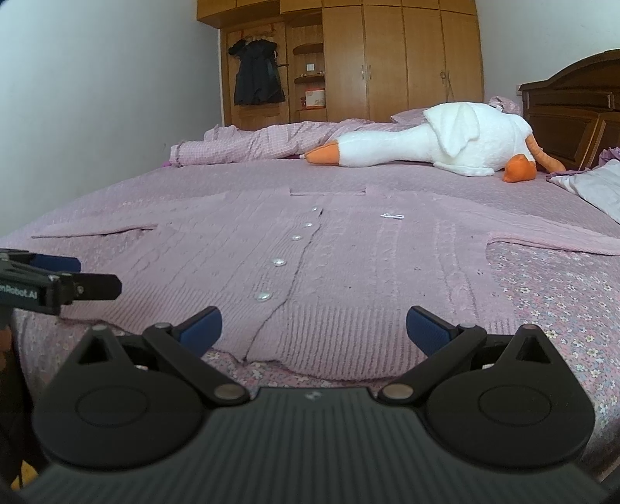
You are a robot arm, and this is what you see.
From where this photo was taken, how far away is the pink cardigan at (310, 264)?
[A] 31.3 centimeters [B] 44.6 centimeters
=> A
From where this photo was taken, how far away is point (247, 90)?
[A] 308.1 centimeters [B] 148.2 centimeters
=> A
From where this photo was taken, how far away is point (300, 150)?
[A] 118.0 centimeters [B] 79.4 centimeters
=> A
From where this photo was taken, how far away is point (381, 143)?
[A] 33.9 centimeters [B] 55.5 centimeters [C] 90.9 centimeters
=> C
From where this photo was taken, how far away is point (453, 231)?
[A] 37.5 centimeters [B] 15.1 centimeters [C] 23.8 centimeters
=> A
From where this photo was taken, how far away is point (299, 35)?
[A] 141.0 centimeters [B] 291.6 centimeters
=> B
How far away does point (396, 99) sit from the point where this was shot?
[A] 258.5 centimeters [B] 795.5 centimeters [C] 453.5 centimeters
=> A
How far are point (381, 143) and the pink cardigan at (310, 264) from each other?
[A] 317.1 centimeters [B] 118.6 centimeters [C] 193.9 centimeters [D] 72.5 centimeters
=> D
